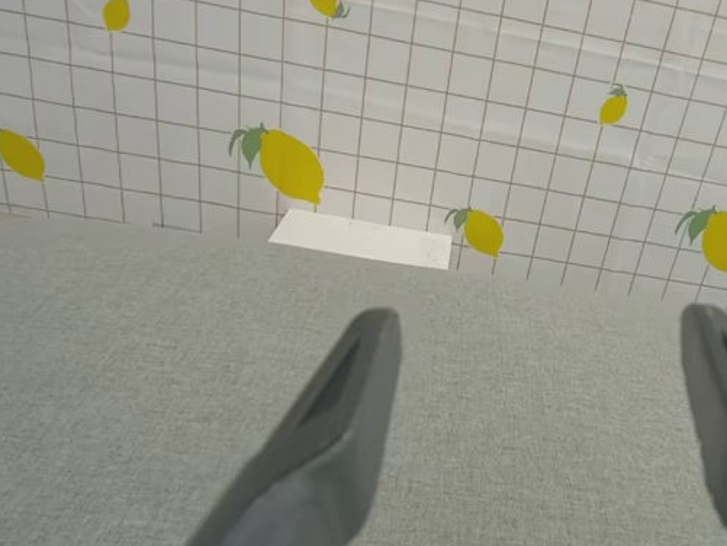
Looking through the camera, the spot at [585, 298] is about 0.422 meters away.
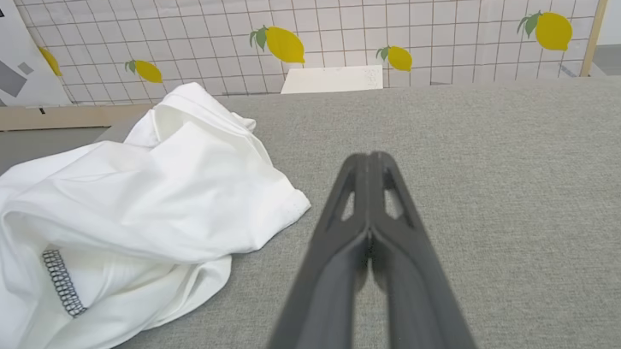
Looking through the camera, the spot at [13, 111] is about 1.097 meters away.
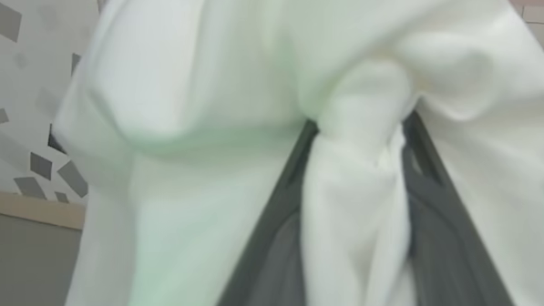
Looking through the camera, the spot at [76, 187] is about 1.075 meters away.
